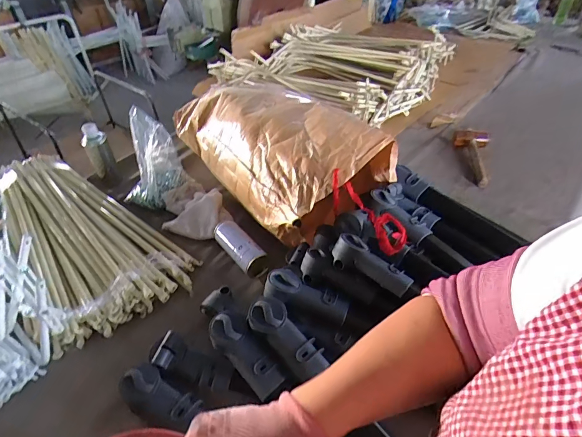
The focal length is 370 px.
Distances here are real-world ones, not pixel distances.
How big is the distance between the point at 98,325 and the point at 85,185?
0.477m

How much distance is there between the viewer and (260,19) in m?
1.831

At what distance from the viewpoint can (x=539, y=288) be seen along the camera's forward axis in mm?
277

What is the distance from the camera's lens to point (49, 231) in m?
0.907

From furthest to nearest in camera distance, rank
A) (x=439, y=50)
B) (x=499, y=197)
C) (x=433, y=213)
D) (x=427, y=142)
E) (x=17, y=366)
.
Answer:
(x=439, y=50) → (x=427, y=142) → (x=499, y=197) → (x=433, y=213) → (x=17, y=366)

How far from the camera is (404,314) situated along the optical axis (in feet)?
1.150

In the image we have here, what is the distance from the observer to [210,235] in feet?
3.108

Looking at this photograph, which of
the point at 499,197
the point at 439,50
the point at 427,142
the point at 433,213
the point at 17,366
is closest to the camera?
the point at 17,366

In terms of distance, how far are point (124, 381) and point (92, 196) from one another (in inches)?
22.46

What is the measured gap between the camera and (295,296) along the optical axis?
27.10 inches

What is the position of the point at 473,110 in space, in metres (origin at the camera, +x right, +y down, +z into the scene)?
(0.775, -0.461, 1.572)

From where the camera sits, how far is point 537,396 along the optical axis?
0.208 m

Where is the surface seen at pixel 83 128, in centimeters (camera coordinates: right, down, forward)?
(-58.0, -25.0, 103.2)

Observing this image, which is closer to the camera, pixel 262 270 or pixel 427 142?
pixel 262 270

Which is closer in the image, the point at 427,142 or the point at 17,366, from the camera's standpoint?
the point at 17,366

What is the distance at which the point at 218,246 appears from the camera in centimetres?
93.2

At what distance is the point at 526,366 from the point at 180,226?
2.855 ft

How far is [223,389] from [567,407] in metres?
0.561

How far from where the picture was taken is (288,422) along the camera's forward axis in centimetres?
28.7

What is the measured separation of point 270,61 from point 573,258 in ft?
5.372

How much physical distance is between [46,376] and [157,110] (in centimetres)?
187.8

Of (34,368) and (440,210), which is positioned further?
(440,210)

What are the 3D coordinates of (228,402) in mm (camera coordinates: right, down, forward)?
(-108, 315, 633)
